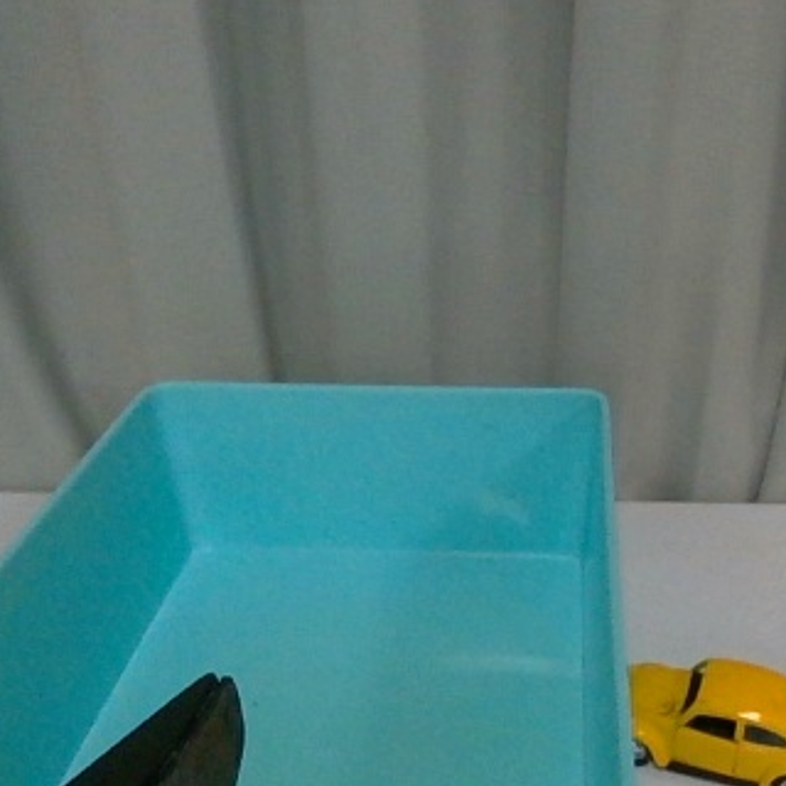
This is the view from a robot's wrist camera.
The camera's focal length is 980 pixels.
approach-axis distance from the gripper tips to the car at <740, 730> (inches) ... 8
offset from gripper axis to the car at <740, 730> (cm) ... right by 8, then down by 22
